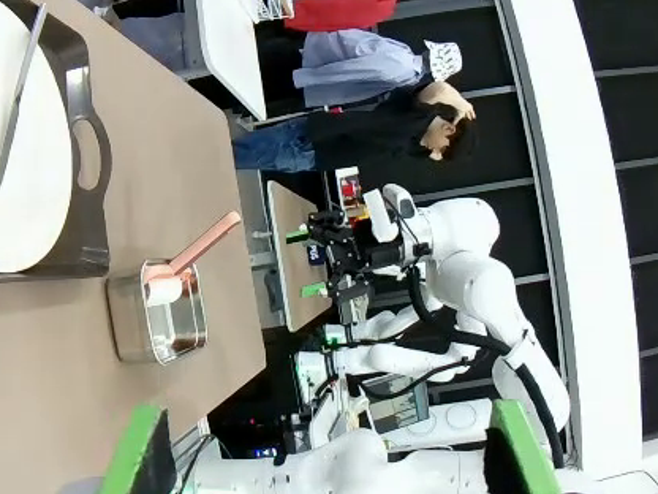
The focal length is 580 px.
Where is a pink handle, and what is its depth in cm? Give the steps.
Position in the image: (231, 219)
Opposite edges: (157, 276), (239, 218)
Apparent size = sqrt((239 - 157)^2 + (276 - 218)^2) = 100 px
Physical size ≈ 12.3 cm
Distance from the camera = focal length * physical size / apparent size = 580 * 12.3 / 100 = 71.3 cm
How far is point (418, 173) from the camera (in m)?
4.818
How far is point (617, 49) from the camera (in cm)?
444.0
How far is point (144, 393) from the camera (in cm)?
69.0
